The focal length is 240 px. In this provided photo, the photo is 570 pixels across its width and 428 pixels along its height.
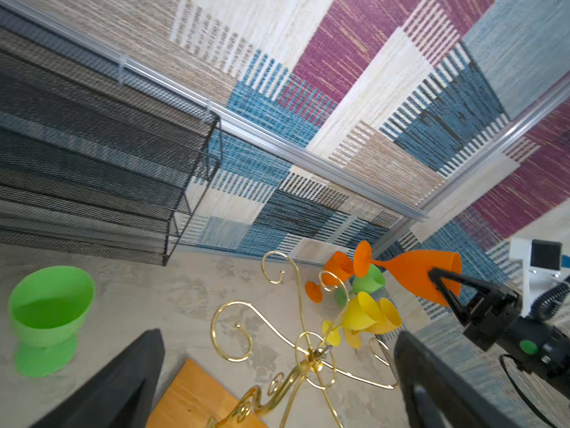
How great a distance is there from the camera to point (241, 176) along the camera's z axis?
1.960ft

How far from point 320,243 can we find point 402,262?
461 mm

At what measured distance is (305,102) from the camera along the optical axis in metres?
0.498

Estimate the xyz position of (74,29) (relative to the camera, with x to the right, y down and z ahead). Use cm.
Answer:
(-29.9, -24.6, 32.1)

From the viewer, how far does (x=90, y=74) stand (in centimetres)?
33.4

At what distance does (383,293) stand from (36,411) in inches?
38.51

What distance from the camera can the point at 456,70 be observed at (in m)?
0.534

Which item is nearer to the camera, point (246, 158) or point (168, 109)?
point (168, 109)

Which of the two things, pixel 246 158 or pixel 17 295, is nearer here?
pixel 17 295

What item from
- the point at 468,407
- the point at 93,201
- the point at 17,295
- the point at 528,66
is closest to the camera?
the point at 468,407

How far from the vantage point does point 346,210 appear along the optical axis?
2.670 ft

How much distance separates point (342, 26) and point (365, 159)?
12.79 inches

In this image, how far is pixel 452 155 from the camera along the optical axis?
745mm

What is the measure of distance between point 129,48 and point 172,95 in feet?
0.283

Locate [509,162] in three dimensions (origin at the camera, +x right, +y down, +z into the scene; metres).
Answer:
(0.667, -0.144, 0.733)

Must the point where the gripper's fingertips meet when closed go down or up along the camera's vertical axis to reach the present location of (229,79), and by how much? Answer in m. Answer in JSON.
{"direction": "up", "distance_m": 0.277}

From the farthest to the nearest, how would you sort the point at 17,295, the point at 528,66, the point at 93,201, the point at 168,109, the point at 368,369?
the point at 368,369, the point at 528,66, the point at 93,201, the point at 168,109, the point at 17,295

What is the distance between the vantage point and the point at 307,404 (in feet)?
1.920

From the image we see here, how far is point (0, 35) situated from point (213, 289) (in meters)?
0.555

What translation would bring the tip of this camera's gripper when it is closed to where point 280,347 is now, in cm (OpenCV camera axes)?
(-1.1, 27.9, 54.2)

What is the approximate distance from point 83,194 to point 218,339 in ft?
1.358

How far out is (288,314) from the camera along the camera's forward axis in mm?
725

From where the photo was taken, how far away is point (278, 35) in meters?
0.397

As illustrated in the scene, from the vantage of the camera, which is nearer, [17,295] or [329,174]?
[17,295]

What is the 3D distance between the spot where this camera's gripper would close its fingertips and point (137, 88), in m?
0.418

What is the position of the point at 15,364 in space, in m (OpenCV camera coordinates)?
(-0.411, 0.215, 0.354)

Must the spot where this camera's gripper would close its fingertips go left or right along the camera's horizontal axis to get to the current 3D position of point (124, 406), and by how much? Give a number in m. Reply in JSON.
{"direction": "left", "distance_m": 0.043}
